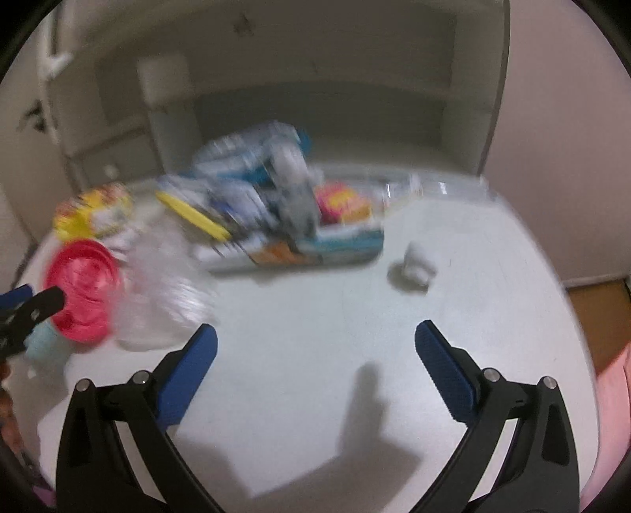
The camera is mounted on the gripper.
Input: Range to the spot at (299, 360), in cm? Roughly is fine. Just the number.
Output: 13
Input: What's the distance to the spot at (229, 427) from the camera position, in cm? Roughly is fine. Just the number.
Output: 10
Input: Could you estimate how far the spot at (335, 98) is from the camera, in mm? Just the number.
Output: 354
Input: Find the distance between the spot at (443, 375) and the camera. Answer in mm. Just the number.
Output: 77
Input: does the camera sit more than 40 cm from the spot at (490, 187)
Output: nope
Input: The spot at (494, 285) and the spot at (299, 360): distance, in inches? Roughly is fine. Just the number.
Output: 6
